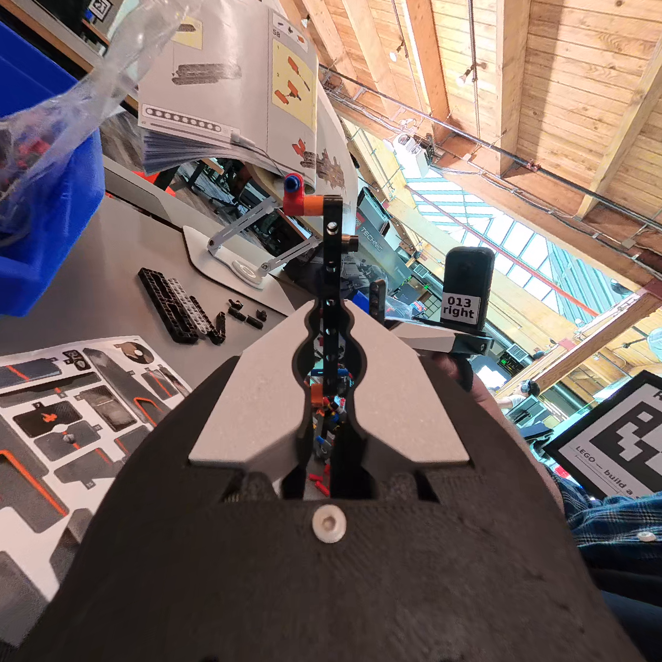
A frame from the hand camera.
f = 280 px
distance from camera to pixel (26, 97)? 10.7 in
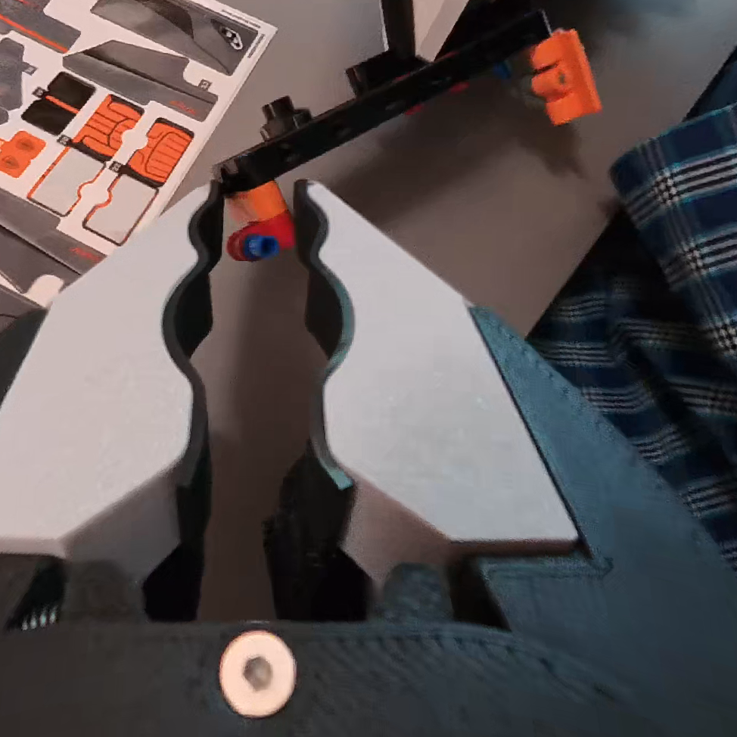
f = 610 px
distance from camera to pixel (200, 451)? 3.0 in
